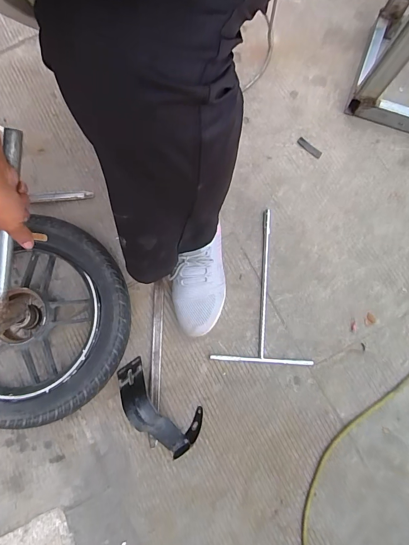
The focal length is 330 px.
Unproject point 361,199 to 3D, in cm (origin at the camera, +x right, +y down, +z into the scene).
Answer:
(32.7, -15.3, 68.9)

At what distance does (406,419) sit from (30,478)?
67.9 cm

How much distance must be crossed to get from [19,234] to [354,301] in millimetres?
590

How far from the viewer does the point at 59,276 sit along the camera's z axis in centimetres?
64.9

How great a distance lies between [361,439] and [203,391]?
0.964 ft

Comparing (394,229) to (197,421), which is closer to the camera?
(197,421)

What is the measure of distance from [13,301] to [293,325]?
0.490 metres

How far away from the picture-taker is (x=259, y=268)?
0.649 metres

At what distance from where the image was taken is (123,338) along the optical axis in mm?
561

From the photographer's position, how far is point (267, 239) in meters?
0.658

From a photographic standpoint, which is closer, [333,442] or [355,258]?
[333,442]

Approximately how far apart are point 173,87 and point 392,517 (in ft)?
2.399

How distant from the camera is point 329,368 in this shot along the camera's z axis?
61.5 centimetres

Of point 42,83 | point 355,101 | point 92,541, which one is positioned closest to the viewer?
point 92,541

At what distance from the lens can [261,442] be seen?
589 mm

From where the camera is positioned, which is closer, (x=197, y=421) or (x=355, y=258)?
(x=197, y=421)

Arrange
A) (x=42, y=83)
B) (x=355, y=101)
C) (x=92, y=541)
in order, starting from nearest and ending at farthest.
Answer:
(x=92, y=541) → (x=355, y=101) → (x=42, y=83)

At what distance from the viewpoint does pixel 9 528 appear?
565 millimetres

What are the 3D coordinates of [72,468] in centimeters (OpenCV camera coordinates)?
(-23.3, 34.6, 58.1)

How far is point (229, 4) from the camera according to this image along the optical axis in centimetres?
20.2

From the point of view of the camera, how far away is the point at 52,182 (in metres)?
0.703

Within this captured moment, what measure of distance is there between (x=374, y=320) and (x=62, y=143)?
73.7cm

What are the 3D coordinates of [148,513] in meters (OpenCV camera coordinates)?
(-0.096, 0.412, 0.565)
